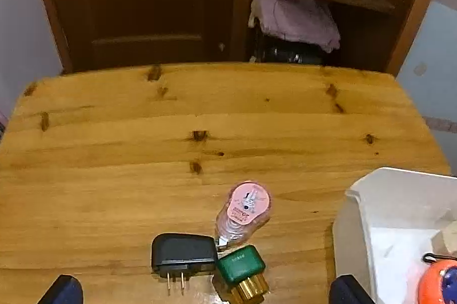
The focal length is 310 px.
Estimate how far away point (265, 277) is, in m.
0.282
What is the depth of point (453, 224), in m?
0.281
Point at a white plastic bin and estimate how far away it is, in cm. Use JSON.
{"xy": [390, 217], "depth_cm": 30.1}
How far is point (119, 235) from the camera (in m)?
0.303
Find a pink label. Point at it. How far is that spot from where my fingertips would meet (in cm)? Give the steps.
Where the fingertips would meet: pixel (202, 271), depth ≈ 13.1 cm
Pink label: pixel (251, 199), depth ≈ 30.7 cm
Ahead = object depth - fingertip depth = 30.7 - 13.1 = 17.6 cm
Right of the fingertips ≈ 4.8 cm
Down from the fingertips ≈ -2.7 cm
Total distance = √(ahead² + right² + down²) = √(17.6² + 4.8² + (-2.7)²) = 18.4 cm
